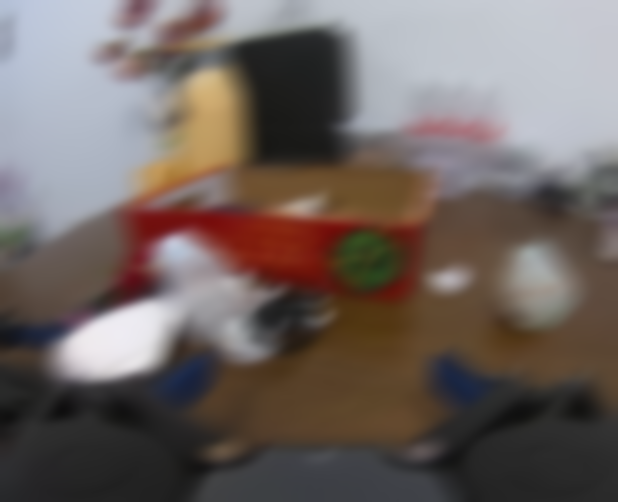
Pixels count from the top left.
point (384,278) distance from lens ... 10.6 in
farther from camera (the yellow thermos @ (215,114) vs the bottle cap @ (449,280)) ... the yellow thermos
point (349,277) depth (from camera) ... 11.0 in
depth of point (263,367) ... 8.5 in
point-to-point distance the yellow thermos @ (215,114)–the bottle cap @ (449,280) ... 19.1 in
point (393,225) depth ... 9.7 in
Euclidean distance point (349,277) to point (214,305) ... 4.5 in
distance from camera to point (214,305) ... 9.1 in
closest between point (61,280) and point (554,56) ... point (61,280)
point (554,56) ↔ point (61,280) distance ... 37.7 in
